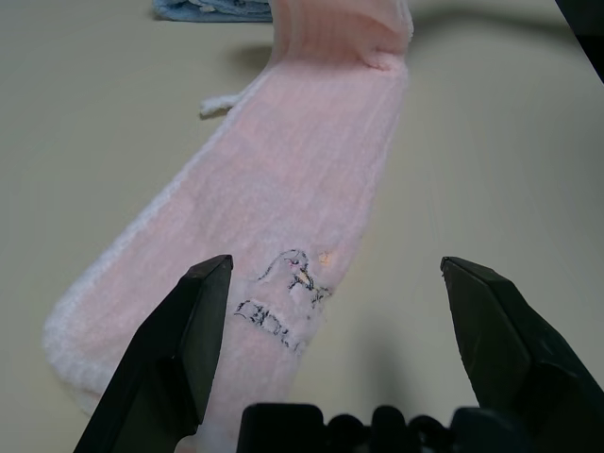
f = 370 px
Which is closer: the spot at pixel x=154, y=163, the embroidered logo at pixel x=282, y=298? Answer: The embroidered logo at pixel x=282, y=298
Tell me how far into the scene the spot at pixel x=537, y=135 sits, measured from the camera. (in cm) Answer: Approx. 27.5 centimetres
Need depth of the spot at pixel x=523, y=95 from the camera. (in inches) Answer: Approx. 12.2 inches
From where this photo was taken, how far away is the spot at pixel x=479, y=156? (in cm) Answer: Approx. 26.1 centimetres
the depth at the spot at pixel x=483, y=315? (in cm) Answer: Approx. 9.6 centimetres
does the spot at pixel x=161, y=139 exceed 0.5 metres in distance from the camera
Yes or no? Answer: No
